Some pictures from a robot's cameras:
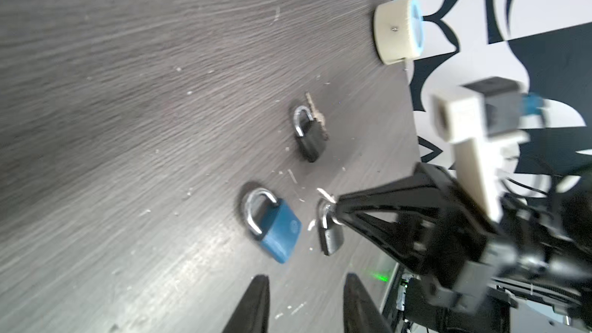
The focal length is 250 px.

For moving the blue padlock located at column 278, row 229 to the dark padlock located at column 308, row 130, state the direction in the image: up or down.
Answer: Up
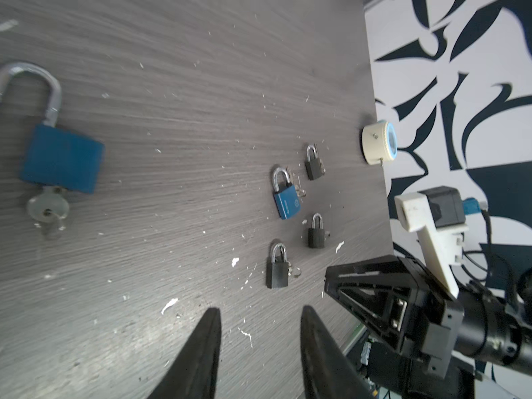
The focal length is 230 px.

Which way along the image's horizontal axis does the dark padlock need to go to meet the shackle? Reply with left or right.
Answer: Left
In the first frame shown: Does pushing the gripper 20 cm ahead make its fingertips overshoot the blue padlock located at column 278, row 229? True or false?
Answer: True
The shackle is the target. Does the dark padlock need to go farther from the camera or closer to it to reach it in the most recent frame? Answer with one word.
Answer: Closer
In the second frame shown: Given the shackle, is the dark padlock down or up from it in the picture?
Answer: Down
